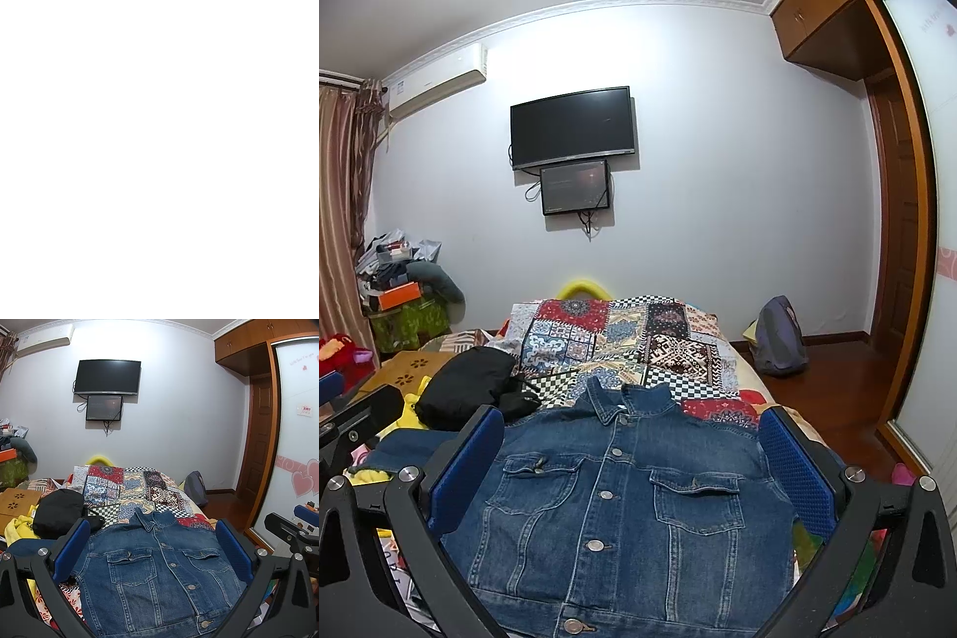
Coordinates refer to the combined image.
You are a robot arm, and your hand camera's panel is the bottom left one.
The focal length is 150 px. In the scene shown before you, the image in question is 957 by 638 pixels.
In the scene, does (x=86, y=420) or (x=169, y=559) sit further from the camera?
(x=86, y=420)

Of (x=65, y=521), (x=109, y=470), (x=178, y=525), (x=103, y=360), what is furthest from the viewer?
(x=103, y=360)

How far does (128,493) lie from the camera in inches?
33.76

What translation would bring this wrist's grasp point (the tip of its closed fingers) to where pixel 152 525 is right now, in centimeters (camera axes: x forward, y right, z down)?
(40.4, -1.7, 13.7)

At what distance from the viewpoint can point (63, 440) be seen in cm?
142.2

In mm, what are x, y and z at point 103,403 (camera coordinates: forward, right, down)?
(1363, -580, -785)

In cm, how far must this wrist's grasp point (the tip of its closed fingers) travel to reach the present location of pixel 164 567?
27.5

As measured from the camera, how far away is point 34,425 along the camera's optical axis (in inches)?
48.40

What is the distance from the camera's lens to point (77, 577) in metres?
0.27

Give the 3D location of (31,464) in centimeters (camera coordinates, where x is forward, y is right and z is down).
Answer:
(136.1, -157.4, -17.9)

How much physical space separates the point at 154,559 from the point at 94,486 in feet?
1.95

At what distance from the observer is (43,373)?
1036 mm

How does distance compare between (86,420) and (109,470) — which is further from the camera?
(86,420)

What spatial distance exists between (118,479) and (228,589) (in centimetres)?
87.2

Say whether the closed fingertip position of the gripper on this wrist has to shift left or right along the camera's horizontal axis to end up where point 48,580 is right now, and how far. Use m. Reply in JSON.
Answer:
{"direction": "left", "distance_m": 0.045}

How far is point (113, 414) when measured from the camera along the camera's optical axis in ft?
4.71

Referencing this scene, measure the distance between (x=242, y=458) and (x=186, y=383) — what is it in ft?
4.65

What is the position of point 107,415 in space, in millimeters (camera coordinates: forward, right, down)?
(1419, -537, -668)

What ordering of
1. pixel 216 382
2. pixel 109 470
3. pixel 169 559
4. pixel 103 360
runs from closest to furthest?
pixel 169 559 → pixel 109 470 → pixel 103 360 → pixel 216 382

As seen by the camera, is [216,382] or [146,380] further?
[216,382]

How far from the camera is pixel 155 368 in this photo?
1.43 meters

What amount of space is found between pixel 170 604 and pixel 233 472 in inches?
95.10

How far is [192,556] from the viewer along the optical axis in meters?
0.40

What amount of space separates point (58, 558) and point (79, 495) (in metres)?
0.63

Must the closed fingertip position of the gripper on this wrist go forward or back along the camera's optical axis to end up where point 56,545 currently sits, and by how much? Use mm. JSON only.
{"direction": "back", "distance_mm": 60}

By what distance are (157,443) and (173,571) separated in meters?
1.59

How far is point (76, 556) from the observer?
0.08 m
